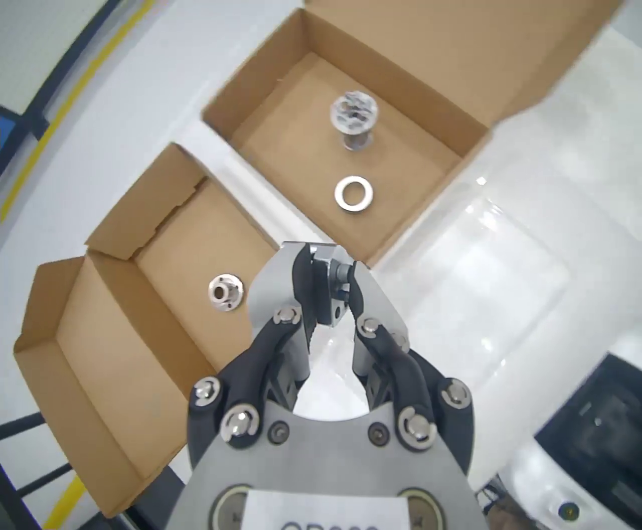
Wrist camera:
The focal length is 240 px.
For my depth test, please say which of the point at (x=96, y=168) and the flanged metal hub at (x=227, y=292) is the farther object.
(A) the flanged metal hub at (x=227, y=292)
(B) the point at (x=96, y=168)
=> (B) the point at (x=96, y=168)
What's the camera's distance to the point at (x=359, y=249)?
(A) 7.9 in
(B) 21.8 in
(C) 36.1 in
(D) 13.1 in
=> (D) 13.1 in
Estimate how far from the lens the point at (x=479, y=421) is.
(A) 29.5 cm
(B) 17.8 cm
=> (A) 29.5 cm
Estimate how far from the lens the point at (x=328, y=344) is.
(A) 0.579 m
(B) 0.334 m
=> (B) 0.334 m
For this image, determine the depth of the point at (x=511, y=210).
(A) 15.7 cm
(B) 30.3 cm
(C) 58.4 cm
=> (B) 30.3 cm
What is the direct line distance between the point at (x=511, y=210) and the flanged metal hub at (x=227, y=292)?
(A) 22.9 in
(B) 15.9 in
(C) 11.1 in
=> (B) 15.9 in
